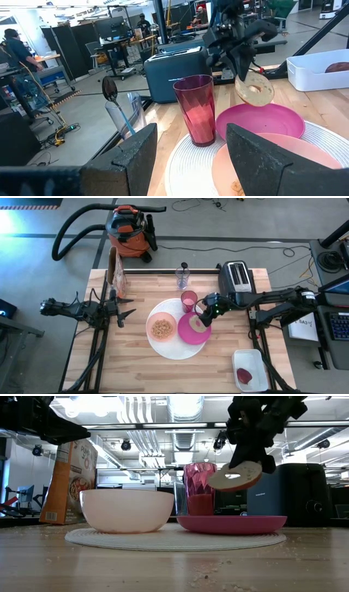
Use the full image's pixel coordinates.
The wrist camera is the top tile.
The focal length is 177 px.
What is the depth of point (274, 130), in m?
0.41
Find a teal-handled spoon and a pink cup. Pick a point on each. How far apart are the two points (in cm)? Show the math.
Teal-handled spoon: pixel (115, 103), depth: about 41.6 cm
Pink cup: pixel (196, 109), depth: about 37.9 cm
Difference in the image plane: about 18.8 cm
Depth difference = 41.6 - 37.9 = 3.7 cm
Straight-line distance = sqrt(difference in the image plane^2 + depth difference^2) = sqrt(18.8^2 + 3.7^2) = 19.2 cm
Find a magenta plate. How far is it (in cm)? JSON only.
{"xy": [275, 120], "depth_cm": 44.5}
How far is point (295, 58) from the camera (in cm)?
62.3
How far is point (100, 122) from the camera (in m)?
2.56
